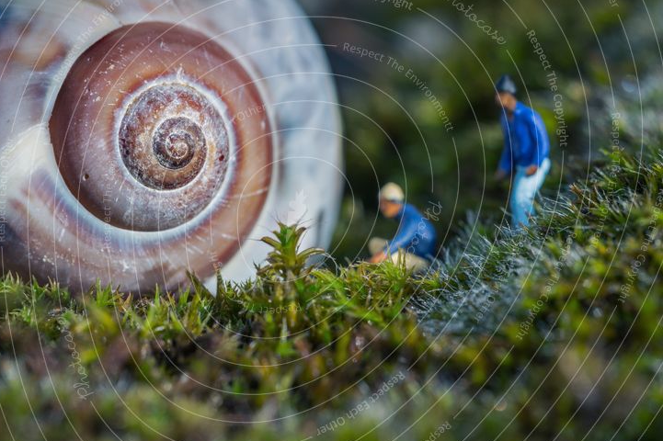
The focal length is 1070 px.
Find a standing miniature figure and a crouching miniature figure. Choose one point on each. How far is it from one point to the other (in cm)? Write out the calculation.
Standing miniature figure: at (520, 150), depth ≈ 13.1 cm
Crouching miniature figure: at (406, 235), depth ≈ 13.0 cm
Offset in the image plane ≈ 1.8 cm
Depth offset = 13.1 - 13.0 = 0.1 cm
Distance = √(offset in the image plane² + depth offset²) = √(1.8² + 0.1²) = 1.8 cm
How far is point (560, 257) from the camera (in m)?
0.114
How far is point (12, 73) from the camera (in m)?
0.119
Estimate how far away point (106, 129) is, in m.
0.120
